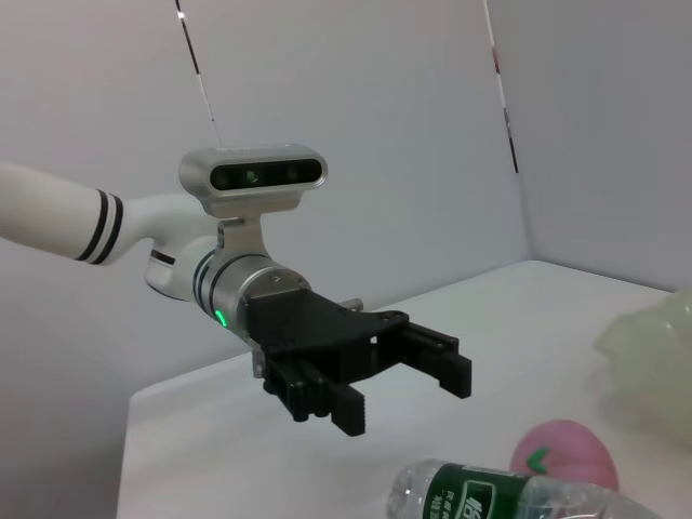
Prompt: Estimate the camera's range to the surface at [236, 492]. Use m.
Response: 0.536

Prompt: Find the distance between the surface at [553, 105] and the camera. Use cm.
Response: 82.5

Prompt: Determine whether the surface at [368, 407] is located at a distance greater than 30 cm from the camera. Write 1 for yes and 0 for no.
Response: 1

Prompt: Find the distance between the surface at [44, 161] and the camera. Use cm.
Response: 79.3

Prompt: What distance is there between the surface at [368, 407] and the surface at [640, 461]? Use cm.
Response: 25.7

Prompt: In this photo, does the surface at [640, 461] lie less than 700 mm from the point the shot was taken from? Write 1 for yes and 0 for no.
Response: 1

